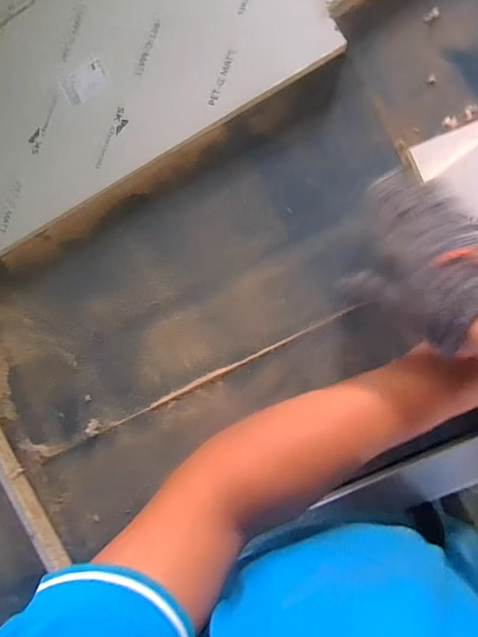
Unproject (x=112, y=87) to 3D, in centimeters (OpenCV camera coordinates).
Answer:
(-14.9, -27.1, 42.5)

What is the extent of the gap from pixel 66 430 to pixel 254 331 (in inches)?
11.02

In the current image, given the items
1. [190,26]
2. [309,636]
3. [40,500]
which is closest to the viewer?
[309,636]

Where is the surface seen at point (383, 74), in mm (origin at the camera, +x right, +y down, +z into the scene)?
(156, -265, 393)

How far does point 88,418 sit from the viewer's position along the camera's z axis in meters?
0.528

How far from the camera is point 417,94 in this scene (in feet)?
1.299

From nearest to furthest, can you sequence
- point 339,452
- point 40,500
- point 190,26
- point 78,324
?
1. point 339,452
2. point 190,26
3. point 78,324
4. point 40,500

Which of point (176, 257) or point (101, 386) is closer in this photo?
point (176, 257)

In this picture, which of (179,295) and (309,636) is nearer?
(309,636)

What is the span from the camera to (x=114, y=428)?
20.48 inches

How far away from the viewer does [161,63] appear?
417 mm

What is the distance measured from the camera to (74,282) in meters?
0.497

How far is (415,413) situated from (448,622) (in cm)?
13.5

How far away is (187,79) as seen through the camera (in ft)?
1.370

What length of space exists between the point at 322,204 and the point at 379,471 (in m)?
0.293

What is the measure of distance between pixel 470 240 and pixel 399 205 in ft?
0.262

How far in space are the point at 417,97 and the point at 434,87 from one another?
0.020 metres

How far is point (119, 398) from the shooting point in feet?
1.698

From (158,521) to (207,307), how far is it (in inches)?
8.93

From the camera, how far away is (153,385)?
507 millimetres

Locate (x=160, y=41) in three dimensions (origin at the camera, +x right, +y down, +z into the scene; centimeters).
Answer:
(-9.2, -32.1, 41.3)

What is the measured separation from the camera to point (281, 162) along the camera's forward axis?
0.428 metres
